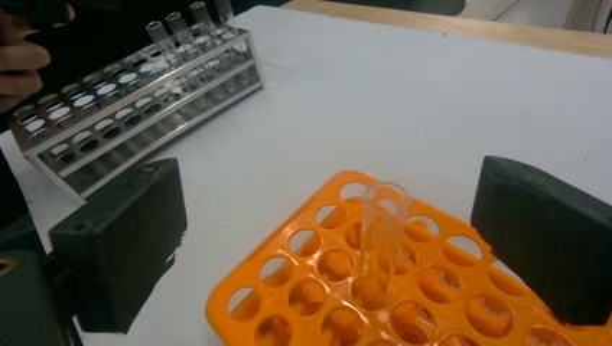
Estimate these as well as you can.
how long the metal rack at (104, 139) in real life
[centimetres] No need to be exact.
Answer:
24 centimetres
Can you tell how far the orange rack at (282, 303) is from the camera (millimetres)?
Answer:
153 millimetres
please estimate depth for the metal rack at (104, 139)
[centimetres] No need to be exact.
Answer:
30 centimetres
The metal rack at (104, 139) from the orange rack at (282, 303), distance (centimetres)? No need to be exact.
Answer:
26 centimetres
